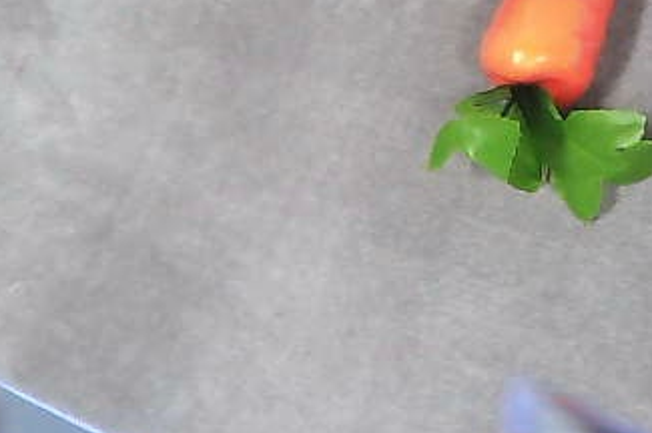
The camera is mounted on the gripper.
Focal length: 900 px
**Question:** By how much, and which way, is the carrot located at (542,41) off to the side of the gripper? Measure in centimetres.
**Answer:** About 9.9 cm right, I think.

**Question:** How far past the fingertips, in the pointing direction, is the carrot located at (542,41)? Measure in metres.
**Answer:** 0.205 m more.

